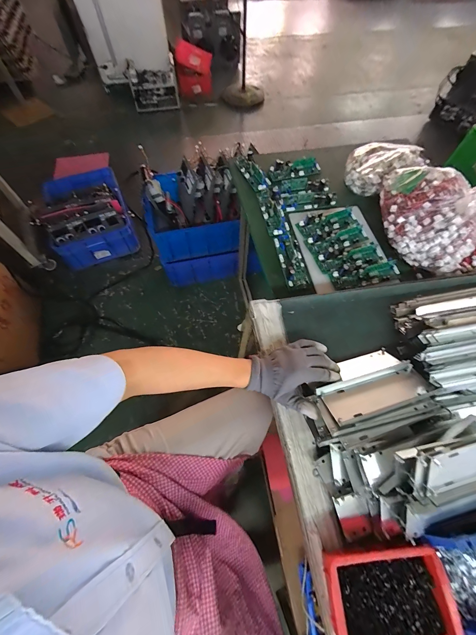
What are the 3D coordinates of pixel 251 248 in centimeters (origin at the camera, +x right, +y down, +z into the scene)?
(7.0, -36.1, 134.0)

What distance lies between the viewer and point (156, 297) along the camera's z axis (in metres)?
1.434

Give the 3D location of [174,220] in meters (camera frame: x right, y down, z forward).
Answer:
(-0.337, -0.516, 1.364)

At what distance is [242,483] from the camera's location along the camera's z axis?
1.006 m

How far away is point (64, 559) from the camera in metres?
0.197

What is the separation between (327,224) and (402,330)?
1.254 feet

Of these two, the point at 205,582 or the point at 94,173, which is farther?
the point at 94,173

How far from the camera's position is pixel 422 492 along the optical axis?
0.340 m

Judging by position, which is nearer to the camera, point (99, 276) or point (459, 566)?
point (459, 566)

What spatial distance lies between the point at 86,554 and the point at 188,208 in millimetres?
1345

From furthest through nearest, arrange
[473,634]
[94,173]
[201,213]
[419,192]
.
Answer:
[94,173], [201,213], [419,192], [473,634]

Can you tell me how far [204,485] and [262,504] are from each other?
60.9cm

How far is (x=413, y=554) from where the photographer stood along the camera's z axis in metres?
0.332

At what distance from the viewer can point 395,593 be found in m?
0.323

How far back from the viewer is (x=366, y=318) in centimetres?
54.5

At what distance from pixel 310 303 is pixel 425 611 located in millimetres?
460

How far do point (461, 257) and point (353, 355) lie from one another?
41.8cm

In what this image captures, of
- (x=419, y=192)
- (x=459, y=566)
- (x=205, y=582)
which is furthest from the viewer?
(x=419, y=192)

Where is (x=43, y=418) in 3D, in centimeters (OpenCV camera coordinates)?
(-17.7, 9.2, 23.4)

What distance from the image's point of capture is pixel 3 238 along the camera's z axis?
3.968 ft

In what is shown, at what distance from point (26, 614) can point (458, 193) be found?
953 millimetres

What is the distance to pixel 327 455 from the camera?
417 mm

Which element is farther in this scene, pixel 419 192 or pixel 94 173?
pixel 94 173
